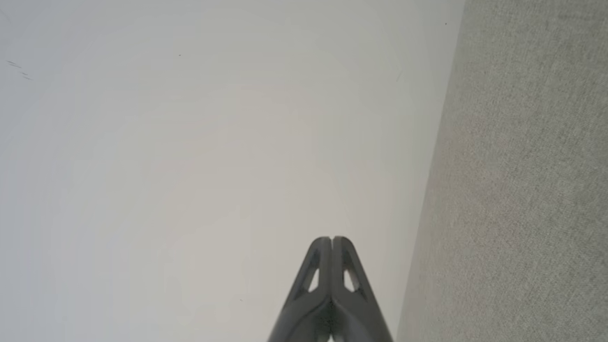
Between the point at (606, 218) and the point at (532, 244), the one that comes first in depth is the point at (606, 218).
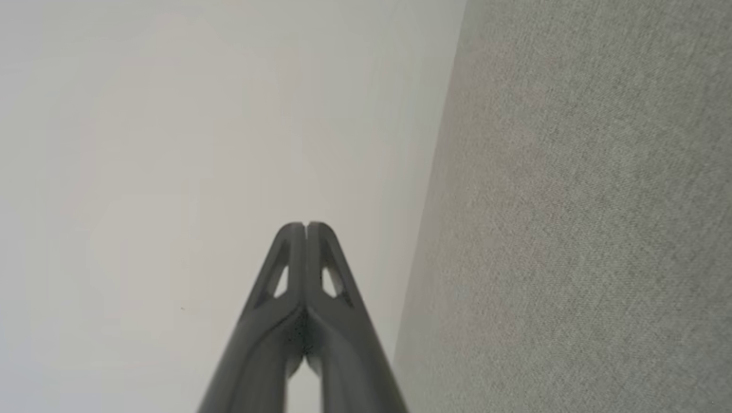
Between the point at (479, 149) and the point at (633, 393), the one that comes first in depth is the point at (633, 393).
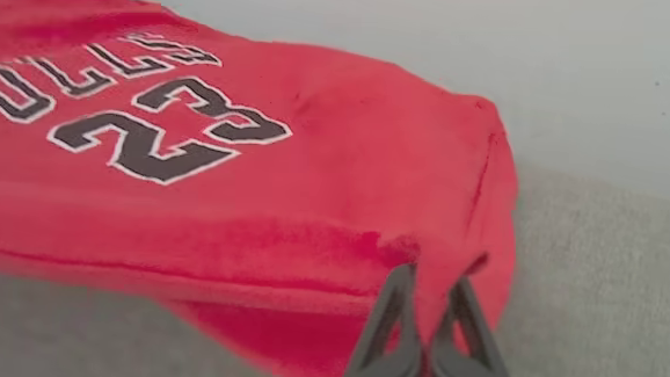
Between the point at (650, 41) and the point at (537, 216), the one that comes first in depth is the point at (537, 216).
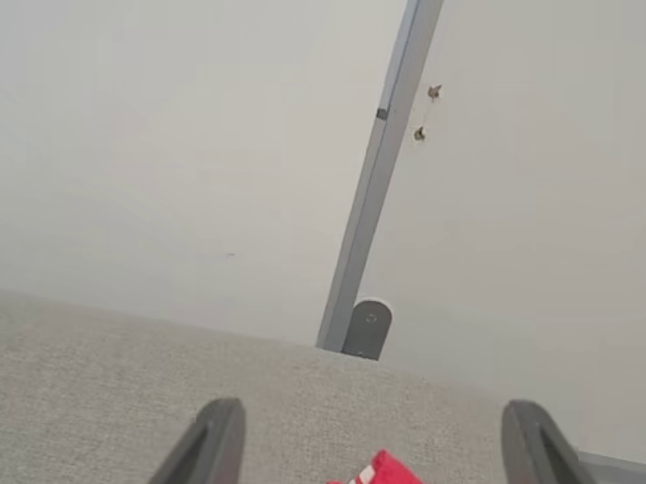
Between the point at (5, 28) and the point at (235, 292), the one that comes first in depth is the point at (5, 28).
